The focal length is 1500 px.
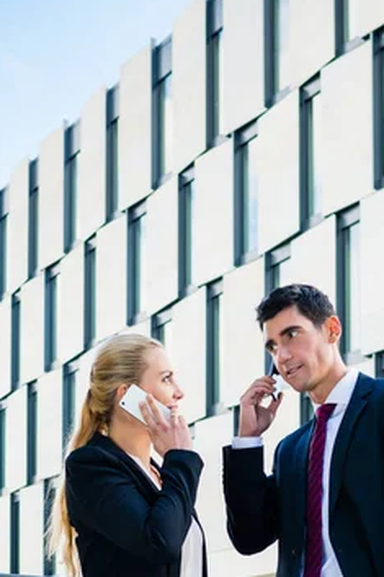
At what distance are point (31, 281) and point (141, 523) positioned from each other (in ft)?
110

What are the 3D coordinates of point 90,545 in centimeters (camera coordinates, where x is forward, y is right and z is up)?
(381, -26, -66)

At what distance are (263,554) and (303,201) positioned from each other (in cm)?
592

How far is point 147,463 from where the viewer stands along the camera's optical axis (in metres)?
4.06

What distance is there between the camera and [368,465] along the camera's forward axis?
3.81 meters

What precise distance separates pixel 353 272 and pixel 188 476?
20284 millimetres

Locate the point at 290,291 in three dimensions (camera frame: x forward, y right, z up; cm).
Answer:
(400, 26, -1)

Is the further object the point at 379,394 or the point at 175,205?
the point at 175,205

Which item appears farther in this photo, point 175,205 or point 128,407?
point 175,205

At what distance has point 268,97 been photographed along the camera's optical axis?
26.5m

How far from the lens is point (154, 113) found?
3099cm

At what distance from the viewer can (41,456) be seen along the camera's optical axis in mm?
35989

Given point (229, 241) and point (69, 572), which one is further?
point (229, 241)

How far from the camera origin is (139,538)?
142 inches

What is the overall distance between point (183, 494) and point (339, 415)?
523mm

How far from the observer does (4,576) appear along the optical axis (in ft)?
13.8

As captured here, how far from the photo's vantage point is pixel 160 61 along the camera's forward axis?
101 ft

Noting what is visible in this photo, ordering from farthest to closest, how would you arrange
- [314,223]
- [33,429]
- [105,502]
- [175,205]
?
[33,429] > [175,205] > [314,223] > [105,502]

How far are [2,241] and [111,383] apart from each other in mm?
36394

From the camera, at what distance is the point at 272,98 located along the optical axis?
26.4 metres

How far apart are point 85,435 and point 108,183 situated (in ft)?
95.3

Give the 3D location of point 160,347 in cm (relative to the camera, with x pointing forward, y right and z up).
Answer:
(410, -9, -16)

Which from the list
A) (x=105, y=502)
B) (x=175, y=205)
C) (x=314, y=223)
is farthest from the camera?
(x=175, y=205)
